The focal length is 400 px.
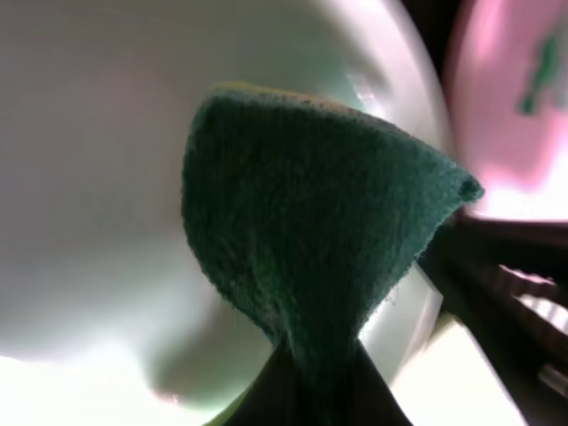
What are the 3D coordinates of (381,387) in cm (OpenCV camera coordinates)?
(1.7, 3.0, 6.7)

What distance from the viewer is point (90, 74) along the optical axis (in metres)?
0.09

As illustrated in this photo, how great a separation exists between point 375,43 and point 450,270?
7.6 cm

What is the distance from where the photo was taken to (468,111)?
0.14 metres

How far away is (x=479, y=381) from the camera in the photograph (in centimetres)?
19.1

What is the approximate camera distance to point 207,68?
10.2 cm

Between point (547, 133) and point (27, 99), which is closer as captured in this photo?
point (27, 99)

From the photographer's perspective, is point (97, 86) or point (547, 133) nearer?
point (97, 86)

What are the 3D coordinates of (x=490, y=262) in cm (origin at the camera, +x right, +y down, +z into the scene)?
(6.5, 1.6, 11.9)

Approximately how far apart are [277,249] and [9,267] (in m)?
0.06

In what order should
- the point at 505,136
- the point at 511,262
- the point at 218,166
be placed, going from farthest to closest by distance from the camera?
the point at 505,136, the point at 511,262, the point at 218,166

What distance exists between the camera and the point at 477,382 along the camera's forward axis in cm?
19.0

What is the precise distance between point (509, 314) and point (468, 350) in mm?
70

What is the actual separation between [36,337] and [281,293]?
0.204 ft

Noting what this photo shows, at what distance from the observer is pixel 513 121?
15.3 cm

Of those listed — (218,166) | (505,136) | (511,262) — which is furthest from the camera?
(505,136)

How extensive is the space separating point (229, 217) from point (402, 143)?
0.04 m

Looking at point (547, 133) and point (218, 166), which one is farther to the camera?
point (547, 133)

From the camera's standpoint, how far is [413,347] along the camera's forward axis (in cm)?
15.0

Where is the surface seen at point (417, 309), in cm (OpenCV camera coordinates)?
(5.1, 3.7, 14.8)

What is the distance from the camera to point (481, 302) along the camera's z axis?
12.1 centimetres

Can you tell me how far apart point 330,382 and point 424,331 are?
8.5cm

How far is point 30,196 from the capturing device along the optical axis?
0.09 metres
